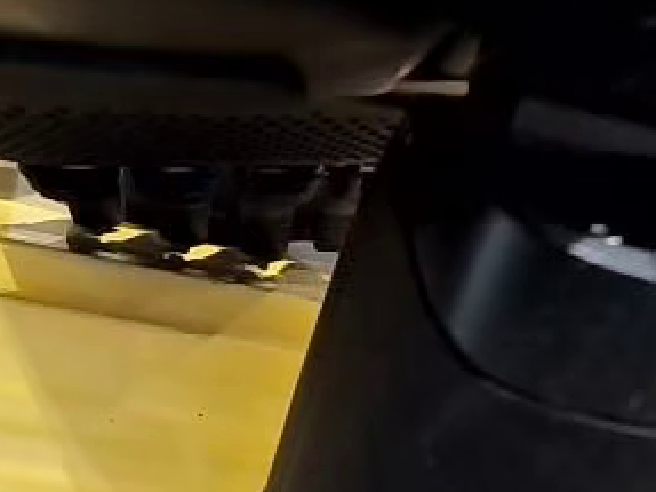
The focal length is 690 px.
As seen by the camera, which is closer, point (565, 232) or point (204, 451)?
point (565, 232)

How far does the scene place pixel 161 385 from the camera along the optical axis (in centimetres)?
10.3

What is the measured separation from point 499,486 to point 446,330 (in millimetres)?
17

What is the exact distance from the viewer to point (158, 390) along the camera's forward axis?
0.103 meters

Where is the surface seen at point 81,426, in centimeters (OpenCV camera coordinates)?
(-3.9, 2.8, 10.3)

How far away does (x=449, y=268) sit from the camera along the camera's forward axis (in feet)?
0.210

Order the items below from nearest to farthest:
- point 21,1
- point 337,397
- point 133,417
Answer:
point 21,1 → point 337,397 → point 133,417

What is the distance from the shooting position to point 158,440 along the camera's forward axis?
10.4 cm

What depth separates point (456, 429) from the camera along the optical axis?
6.8 cm

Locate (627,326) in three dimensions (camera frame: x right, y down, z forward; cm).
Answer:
(2.5, 0.7, 6.3)

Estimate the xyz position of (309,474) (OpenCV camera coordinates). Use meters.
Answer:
(-0.002, 0.026, 0.079)

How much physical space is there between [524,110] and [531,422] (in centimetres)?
2.8

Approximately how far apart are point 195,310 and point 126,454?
0.026 metres

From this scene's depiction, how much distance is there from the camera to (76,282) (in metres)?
0.104

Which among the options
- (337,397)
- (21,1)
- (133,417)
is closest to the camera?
(21,1)

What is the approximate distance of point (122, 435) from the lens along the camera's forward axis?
0.104 metres

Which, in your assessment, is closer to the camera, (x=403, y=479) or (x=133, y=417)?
(x=403, y=479)

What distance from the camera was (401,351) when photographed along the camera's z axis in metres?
0.069

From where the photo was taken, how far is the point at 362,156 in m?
0.082

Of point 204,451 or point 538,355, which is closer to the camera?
point 538,355

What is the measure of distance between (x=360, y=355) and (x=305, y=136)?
0.084 feet

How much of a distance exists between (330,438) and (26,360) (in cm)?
5.4
